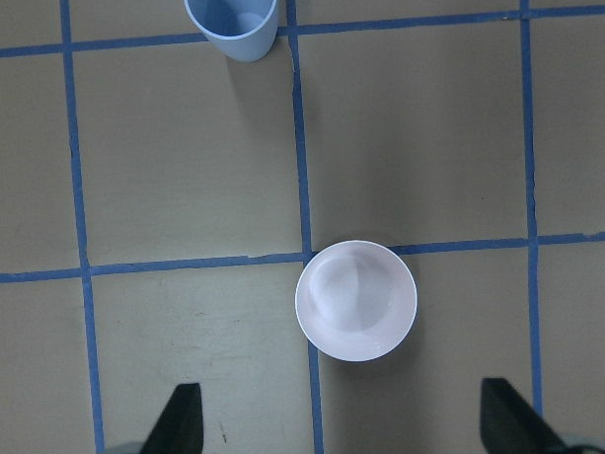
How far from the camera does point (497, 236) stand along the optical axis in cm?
49.1

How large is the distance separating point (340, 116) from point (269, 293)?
0.670ft

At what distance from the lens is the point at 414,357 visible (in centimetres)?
49.8

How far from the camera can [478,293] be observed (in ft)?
1.620

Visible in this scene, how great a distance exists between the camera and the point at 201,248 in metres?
0.495

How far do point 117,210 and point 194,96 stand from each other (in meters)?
0.149

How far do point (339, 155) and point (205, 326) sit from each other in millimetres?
235

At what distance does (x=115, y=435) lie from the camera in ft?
1.663

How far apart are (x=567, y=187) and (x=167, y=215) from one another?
1.407 ft

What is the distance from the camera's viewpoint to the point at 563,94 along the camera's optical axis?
48.3 centimetres

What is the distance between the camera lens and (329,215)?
49.2 cm

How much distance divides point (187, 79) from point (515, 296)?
422mm

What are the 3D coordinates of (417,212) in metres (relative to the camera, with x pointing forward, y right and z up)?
(0.491, 0.124, 0.015)

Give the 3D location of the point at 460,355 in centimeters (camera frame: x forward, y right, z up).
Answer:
(49.7, 17.2, -14.0)

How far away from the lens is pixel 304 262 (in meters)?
0.495

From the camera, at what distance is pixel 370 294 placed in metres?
0.493

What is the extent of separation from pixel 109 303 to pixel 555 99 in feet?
1.726

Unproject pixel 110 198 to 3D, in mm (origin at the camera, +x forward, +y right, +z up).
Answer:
(494, -208, 30)
